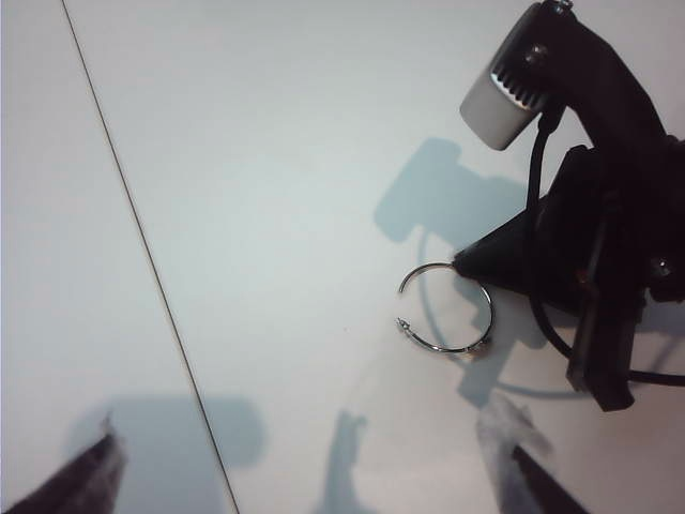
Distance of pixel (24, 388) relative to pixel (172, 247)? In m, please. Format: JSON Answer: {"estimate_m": 0.098}
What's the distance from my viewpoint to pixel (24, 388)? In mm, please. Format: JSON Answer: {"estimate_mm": 237}
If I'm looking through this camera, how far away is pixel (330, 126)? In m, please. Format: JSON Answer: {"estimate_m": 0.312}
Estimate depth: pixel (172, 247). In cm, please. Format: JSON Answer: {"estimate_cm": 27.1}
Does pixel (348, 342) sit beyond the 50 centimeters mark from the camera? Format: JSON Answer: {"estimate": false}
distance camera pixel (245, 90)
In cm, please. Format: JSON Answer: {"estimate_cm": 31.8}
